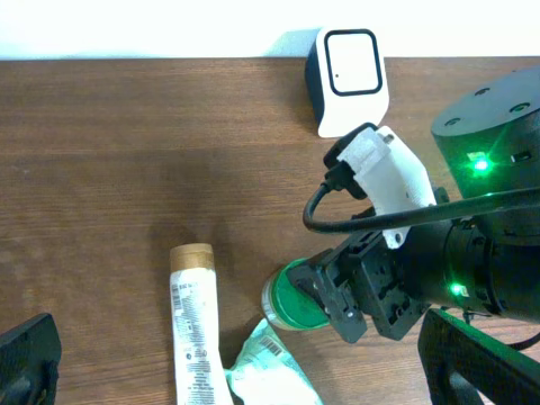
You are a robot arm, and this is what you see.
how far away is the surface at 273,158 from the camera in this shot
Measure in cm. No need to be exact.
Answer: around 49 centimeters
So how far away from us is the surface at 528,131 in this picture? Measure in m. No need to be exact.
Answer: around 0.15 meters
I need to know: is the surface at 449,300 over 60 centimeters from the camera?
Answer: no
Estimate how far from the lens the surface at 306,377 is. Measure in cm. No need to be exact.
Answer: around 37 centimeters
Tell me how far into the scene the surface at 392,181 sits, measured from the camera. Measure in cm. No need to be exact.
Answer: around 24 centimeters
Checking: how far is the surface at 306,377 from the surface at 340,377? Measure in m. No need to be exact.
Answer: around 0.06 meters
